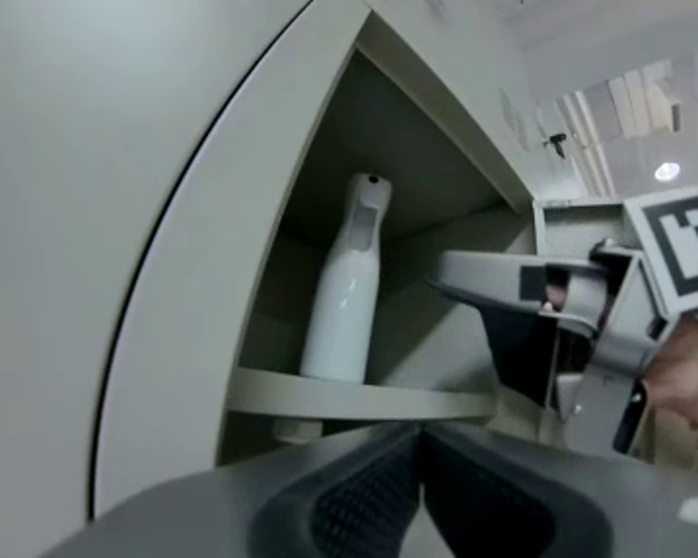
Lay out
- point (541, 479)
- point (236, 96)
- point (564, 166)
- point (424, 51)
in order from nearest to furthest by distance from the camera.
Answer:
point (541, 479) < point (236, 96) < point (424, 51) < point (564, 166)

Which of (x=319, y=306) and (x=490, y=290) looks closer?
(x=490, y=290)

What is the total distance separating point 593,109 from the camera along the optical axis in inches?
113.03

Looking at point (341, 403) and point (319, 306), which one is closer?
point (341, 403)

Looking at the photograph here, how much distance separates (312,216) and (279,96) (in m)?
0.349

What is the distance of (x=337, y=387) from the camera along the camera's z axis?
15.5 centimetres

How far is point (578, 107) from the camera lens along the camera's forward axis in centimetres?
281.7

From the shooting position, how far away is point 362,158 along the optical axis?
0.305 meters

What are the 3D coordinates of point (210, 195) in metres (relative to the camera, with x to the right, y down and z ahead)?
(-0.041, -0.024, 0.083)

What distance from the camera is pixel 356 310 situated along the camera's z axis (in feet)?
0.773

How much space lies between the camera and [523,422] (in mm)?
226

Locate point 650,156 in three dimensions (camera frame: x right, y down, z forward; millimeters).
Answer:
(4769, -2065, 3005)

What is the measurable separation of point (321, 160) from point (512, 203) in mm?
216

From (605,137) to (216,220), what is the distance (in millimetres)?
5418

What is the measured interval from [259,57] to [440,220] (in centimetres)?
33.8

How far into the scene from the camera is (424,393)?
198mm

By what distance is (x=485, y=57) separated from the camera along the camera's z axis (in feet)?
0.871

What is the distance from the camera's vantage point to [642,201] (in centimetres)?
10.1

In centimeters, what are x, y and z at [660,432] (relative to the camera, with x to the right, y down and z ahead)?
(24.3, 12.9, 13.8)

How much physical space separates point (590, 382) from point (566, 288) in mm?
52

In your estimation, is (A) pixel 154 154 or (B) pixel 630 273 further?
(B) pixel 630 273

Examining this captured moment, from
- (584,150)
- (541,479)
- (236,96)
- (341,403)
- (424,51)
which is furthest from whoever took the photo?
(584,150)

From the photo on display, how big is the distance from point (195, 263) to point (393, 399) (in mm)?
147
